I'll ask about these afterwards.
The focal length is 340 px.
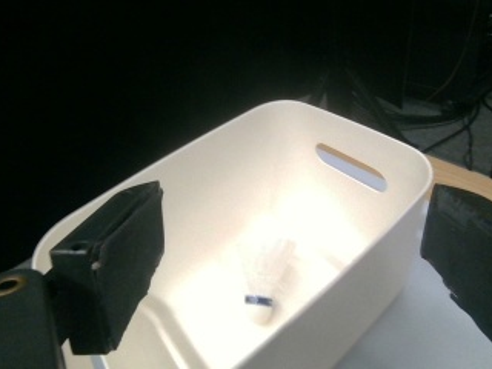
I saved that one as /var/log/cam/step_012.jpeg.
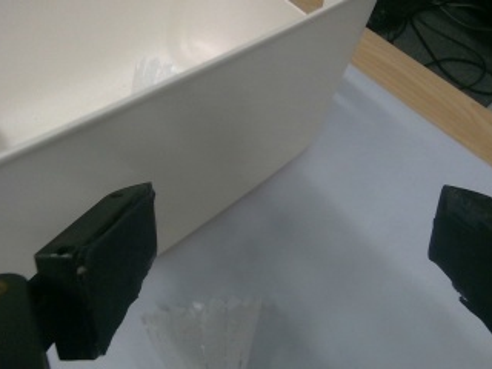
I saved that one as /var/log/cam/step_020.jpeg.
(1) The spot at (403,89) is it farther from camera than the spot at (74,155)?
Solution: Yes
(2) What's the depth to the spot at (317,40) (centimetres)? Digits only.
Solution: 14.2
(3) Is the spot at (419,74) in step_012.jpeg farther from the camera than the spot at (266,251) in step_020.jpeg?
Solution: Yes
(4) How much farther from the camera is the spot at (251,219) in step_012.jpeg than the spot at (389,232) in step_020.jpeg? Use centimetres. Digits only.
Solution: 15.1
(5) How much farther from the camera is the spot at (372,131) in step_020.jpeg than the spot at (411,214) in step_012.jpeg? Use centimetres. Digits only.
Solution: 8.6
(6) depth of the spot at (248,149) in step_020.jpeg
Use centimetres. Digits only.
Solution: 18.1
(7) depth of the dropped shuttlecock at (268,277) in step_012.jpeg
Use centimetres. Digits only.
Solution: 35.3
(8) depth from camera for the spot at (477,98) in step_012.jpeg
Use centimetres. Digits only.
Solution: 147.5
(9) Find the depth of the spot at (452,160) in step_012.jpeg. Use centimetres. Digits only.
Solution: 128.6
